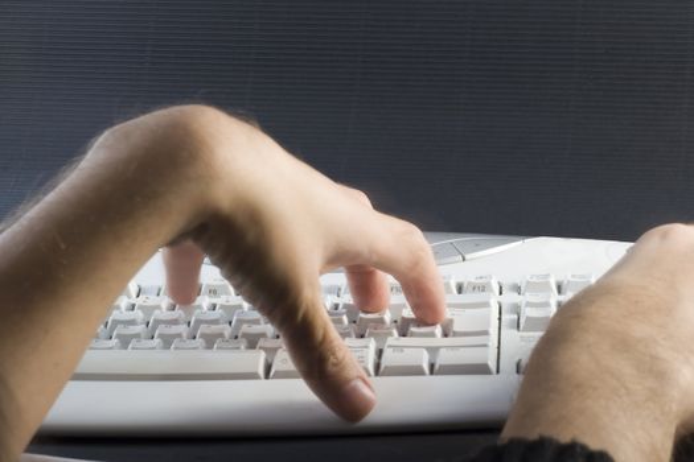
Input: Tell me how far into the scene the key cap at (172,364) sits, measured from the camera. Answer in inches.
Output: 31.7 inches.
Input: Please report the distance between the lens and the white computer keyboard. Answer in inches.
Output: Estimated at 31.7 inches.
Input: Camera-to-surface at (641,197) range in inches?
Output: It's about 35.4 inches away.
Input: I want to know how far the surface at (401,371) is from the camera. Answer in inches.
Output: 31.0 inches.
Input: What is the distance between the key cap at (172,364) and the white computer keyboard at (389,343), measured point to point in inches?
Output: Straight line: 3.8 inches.
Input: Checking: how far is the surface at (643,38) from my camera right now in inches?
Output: The camera is 35.7 inches from the surface at (643,38).
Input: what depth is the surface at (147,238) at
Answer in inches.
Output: That's 30.0 inches.
